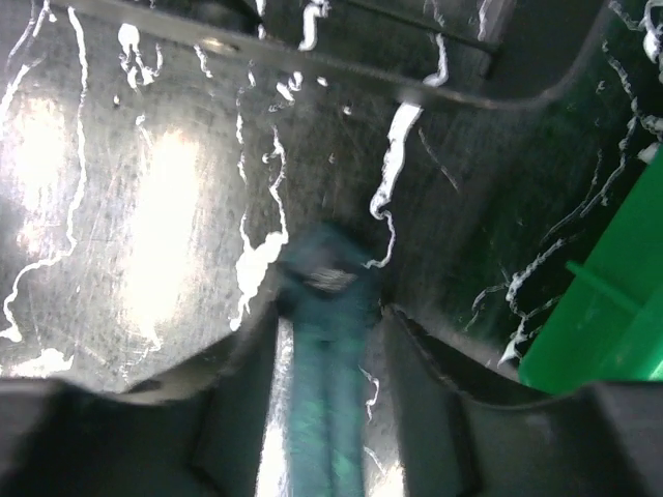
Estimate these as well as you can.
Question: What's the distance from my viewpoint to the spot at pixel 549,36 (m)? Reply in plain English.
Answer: The camera sees the spot at pixel 549,36 at a depth of 0.121 metres.

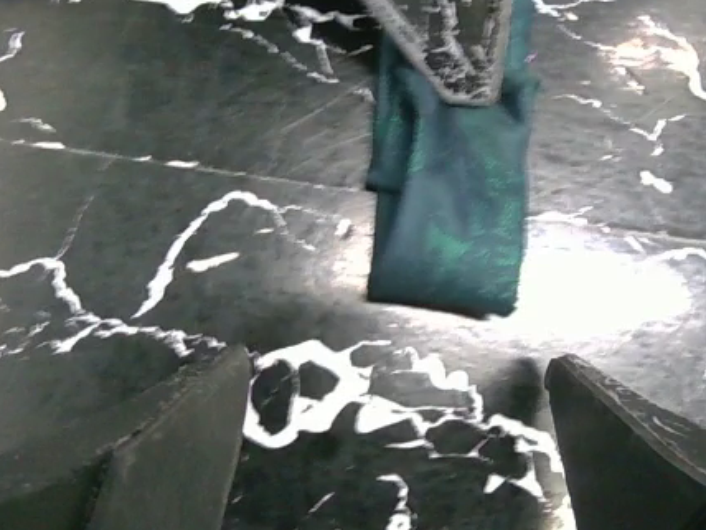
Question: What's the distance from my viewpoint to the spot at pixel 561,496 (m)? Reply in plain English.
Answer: The camera sees the spot at pixel 561,496 at a depth of 0.154 metres.

